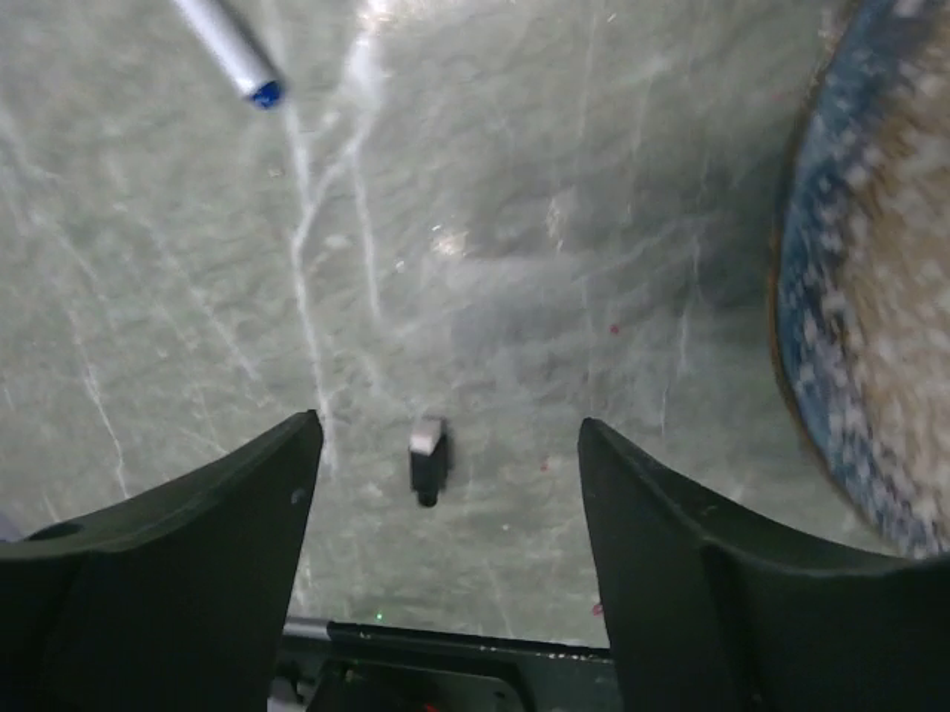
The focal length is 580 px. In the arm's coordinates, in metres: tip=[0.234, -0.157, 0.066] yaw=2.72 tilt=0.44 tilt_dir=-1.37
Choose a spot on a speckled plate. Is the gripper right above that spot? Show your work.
Speckled plate: at (863, 77)
Spot straight below the gripper: (501, 332)
Gap right in the picture ≈ 0.079 m
Gap up in the picture ≈ 0.081 m
Picture right, in the arm's axes = (cos(yaw), sin(yaw)) = (cos(2.72), sin(2.72)) = (-0.912, 0.409)
Picture up, in the arm's axes = (-sin(yaw), cos(yaw)) = (-0.409, -0.912)
Move = gap right × picture right + gap up × picture up = 0.079 × (-0.912, 0.409) + 0.081 × (-0.409, -0.912) = (-0.105, -0.042) m
Goal = tip + move = (0.234, -0.157) + (-0.105, -0.042) = (0.129, -0.199) m
Distance to move = √((-0.105)² + (-0.042)²) = 0.113 m
Lined up (within 0.02 m)? 0.113 ≥ 0.02, so no
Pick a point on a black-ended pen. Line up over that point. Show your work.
Black-ended pen: at (248, 70)
Spot straight below the gripper: (501, 332)
Gap right in the picture ≈ -0.076 m
Gap up in the picture ≈ 0.078 m
Picture right, in the arm's axes = (cos(yaw), sin(yaw)) = (cos(2.72), sin(2.72)) = (-0.912, 0.409)
Picture up, in the arm's axes = (-sin(yaw), cos(yaw)) = (-0.409, -0.912)
Move = gap right × picture right + gap up × picture up = -0.076 × (-0.912, 0.409) + 0.078 × (-0.409, -0.912) = (0.037, -0.102) m
Goal = tip + move = (0.234, -0.157) + (0.037, -0.102) = (0.271, -0.259) m
Distance to move = √(0.037² + (-0.102)²) = 0.109 m
Lined up to begin with (within 0.02 m)? 0.109 ≥ 0.02, so no
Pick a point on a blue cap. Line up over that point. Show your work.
Blue cap: at (269, 95)
Spot straight below the gripper: (501, 332)
Gap right in the picture ≈ -0.073 m
Gap up in the picture ≈ 0.072 m
Picture right, in the arm's axes = (cos(yaw), sin(yaw)) = (cos(2.72), sin(2.72)) = (-0.912, 0.409)
Picture up, in the arm's axes = (-sin(yaw), cos(yaw)) = (-0.409, -0.912)
Move = gap right × picture right + gap up × picture up = -0.073 × (-0.912, 0.409) + 0.072 × (-0.409, -0.912) = (0.037, -0.096) m
Goal = tip + move = (0.234, -0.157) + (0.037, -0.096) = (0.271, -0.253) m
Distance to move = √(0.037² + (-0.096)²) = 0.103 m
Lined up to begin with (within 0.02 m)? 0.103 ≥ 0.02, so no
